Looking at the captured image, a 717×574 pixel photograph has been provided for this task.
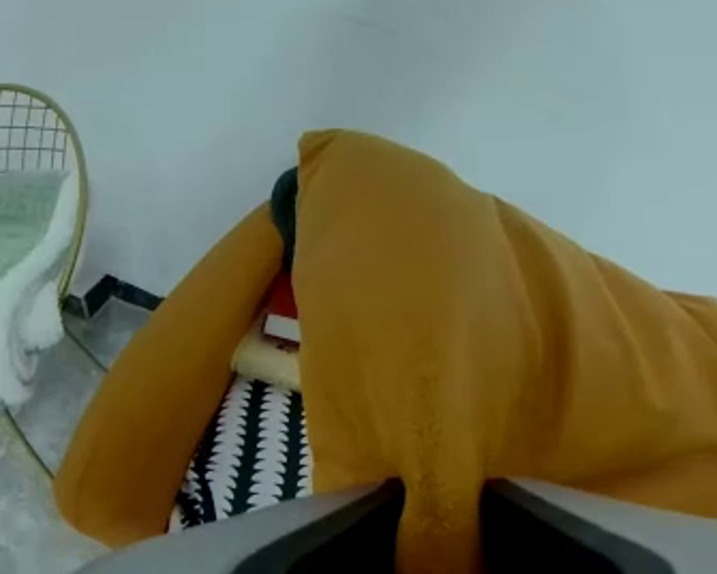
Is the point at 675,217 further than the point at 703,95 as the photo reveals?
Yes

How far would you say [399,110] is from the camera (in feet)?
1.98

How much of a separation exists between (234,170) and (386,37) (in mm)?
401

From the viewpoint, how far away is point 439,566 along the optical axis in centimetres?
8.2

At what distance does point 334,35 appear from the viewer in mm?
534

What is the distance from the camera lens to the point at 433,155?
645mm

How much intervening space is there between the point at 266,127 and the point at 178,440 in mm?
569

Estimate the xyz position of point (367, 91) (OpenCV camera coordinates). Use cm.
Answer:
(0.2, -37.4, 58.7)

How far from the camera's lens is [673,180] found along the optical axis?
1.780 feet

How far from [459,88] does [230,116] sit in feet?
1.48

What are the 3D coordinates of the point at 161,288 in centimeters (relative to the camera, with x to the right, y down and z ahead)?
(-55.5, -0.6, 89.6)

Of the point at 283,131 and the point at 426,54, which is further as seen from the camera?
the point at 283,131

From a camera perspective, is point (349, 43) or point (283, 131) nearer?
point (349, 43)

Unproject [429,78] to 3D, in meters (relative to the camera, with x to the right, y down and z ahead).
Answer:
(0.115, -0.402, 0.563)

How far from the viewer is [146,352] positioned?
39.4 centimetres

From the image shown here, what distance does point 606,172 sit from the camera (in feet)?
1.91

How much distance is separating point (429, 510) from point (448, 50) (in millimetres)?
694

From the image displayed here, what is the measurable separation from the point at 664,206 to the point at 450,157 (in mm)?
574

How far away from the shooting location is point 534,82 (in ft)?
1.73

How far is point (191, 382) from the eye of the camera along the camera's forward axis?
426 mm

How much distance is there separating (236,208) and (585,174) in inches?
31.15
